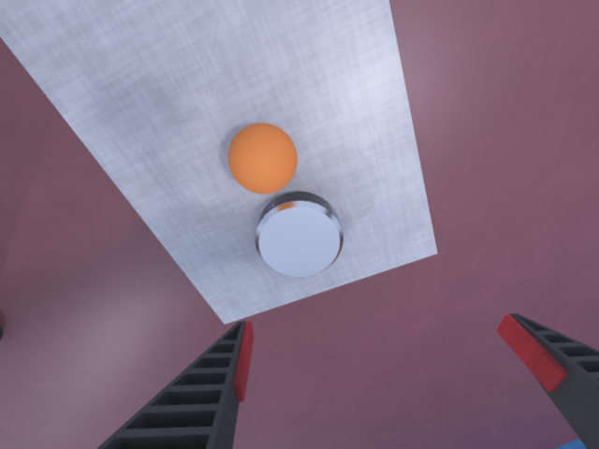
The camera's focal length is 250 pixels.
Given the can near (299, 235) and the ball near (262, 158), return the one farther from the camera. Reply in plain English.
Between the can near (299, 235) and the ball near (262, 158), the object deeper in the scene is the can.
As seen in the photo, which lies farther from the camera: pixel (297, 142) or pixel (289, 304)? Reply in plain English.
Between pixel (297, 142) and pixel (289, 304), the one lying at greater depth is pixel (289, 304).
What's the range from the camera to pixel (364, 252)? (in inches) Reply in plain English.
Along the camera's viewing axis, pixel (364, 252) is 11.2 inches out.
